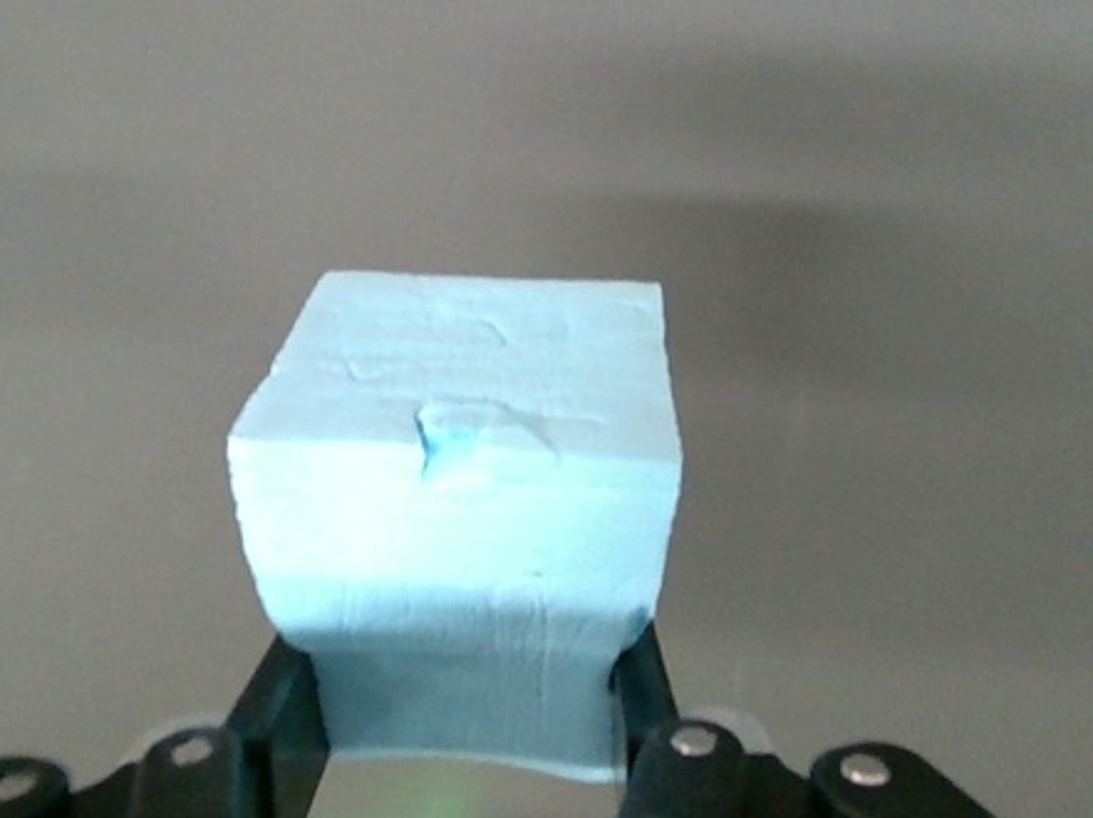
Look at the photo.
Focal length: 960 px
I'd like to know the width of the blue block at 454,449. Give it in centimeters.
5.8 centimeters
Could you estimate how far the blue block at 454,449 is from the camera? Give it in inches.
5.0 inches
